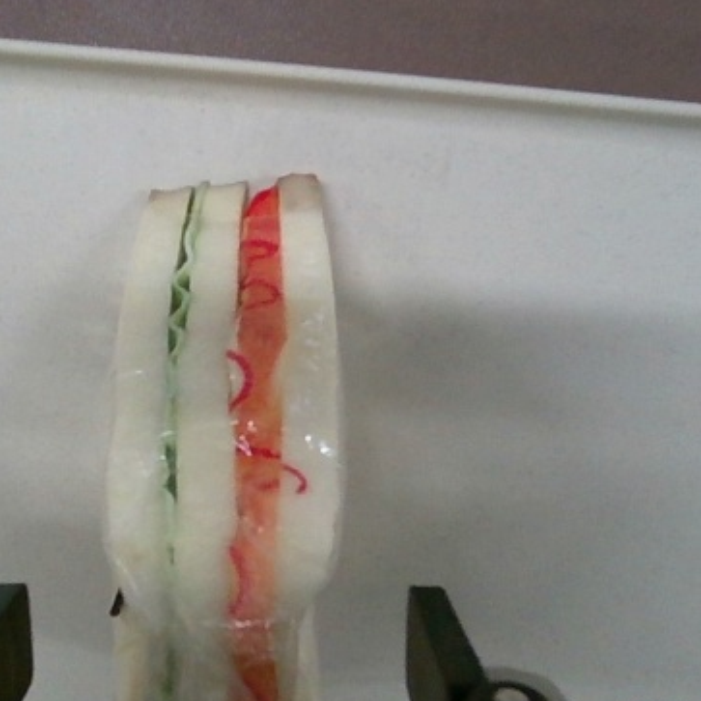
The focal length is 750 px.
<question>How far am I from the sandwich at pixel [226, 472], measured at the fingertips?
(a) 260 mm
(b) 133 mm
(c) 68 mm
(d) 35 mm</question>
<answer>d</answer>
